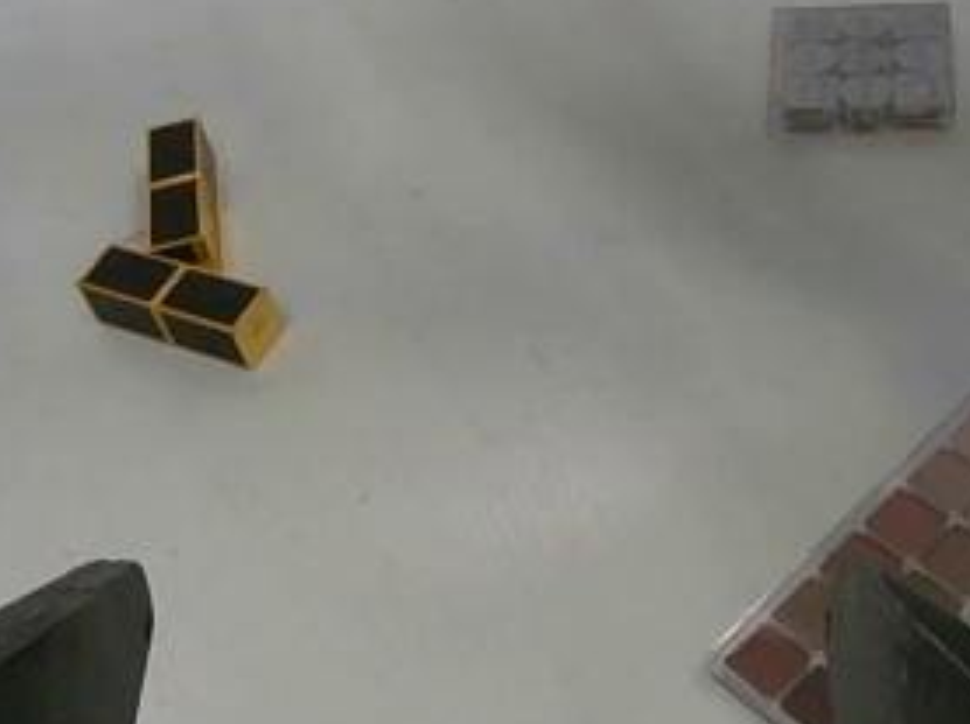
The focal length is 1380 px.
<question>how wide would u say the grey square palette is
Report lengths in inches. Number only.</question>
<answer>2.7</answer>
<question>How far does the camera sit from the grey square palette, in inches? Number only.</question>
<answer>20.9</answer>
